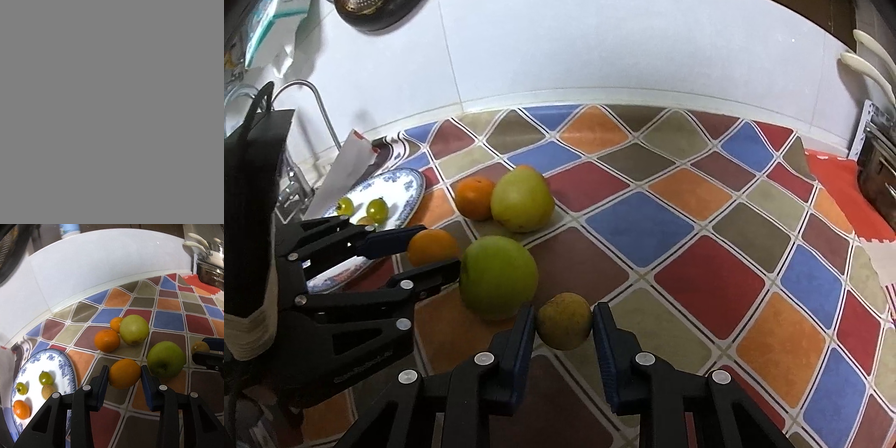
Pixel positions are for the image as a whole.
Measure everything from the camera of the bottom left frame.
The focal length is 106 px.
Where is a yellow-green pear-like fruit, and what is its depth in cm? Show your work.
Location: (134, 329)
Edge pixels: (119, 330), (149, 330)
Span in the image = 149 - 119 = 30 px
True span ≈ 4.8 cm
Depth = focal length · true span / span in the image = 106 · 4.8 / 30 = 17.0 cm
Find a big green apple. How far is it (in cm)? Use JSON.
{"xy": [166, 359], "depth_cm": 11.2}
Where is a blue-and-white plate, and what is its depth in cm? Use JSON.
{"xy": [69, 365], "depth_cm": 15.9}
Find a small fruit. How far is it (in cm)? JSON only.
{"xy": [200, 347], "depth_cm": 11.1}
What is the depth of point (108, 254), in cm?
23.6
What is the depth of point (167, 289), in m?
0.338
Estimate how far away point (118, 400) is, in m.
0.124
